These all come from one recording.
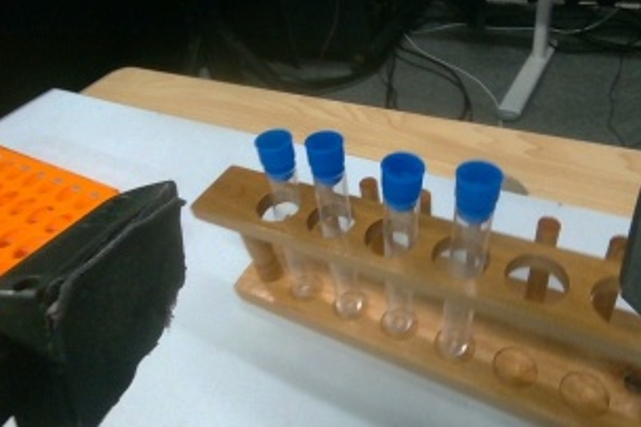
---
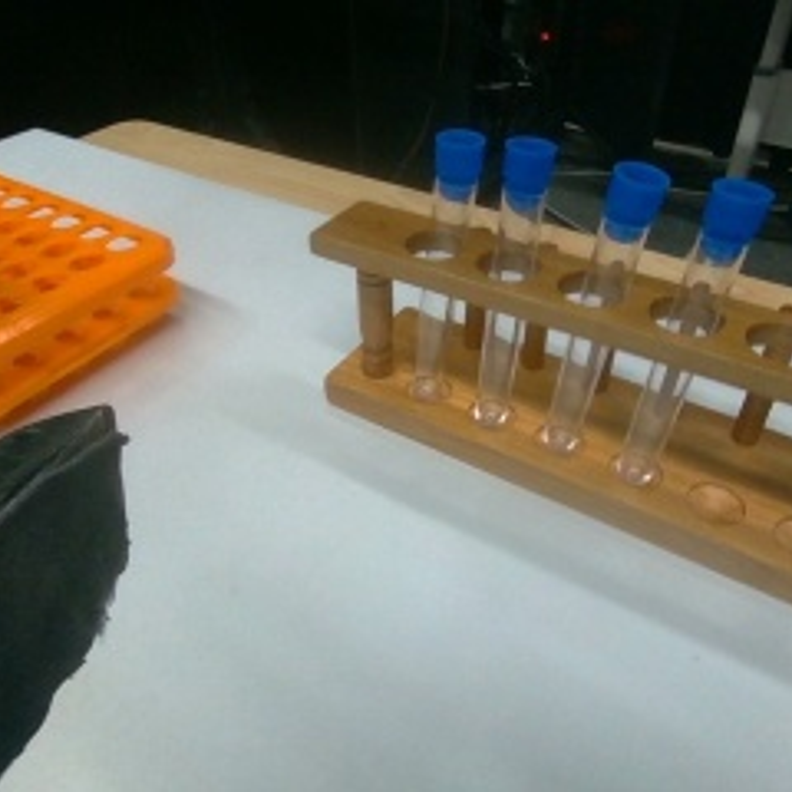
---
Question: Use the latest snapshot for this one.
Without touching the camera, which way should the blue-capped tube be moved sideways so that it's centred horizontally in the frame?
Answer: Left

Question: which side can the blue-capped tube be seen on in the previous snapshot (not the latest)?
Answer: Right

